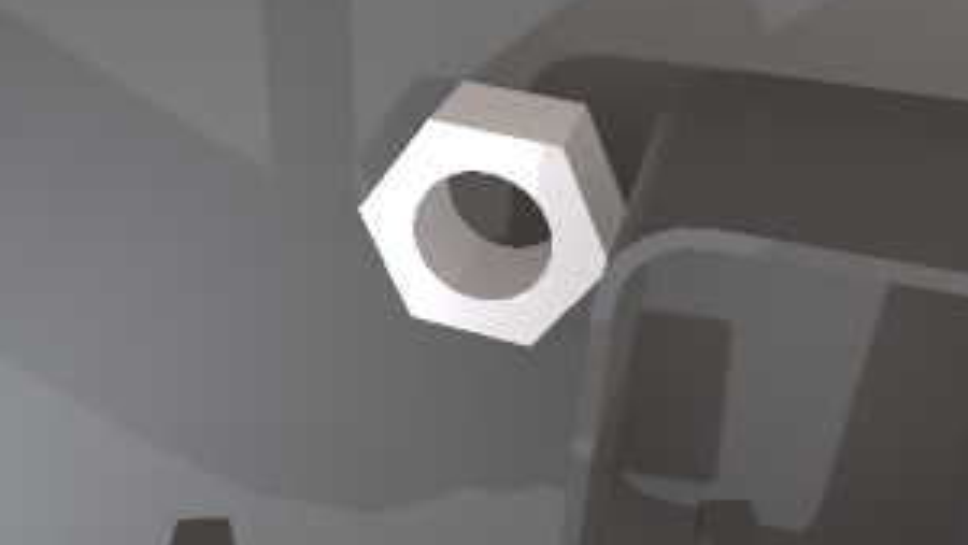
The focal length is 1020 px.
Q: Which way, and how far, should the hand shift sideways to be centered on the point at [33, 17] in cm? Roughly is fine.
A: It comes to 8 cm left.
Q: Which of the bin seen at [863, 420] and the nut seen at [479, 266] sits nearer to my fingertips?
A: The nearer one: the nut.
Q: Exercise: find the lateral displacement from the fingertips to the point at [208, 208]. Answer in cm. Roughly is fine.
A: It comes to 5 cm left.
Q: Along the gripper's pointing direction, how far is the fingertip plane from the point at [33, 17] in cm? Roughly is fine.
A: Looks like 8 cm.
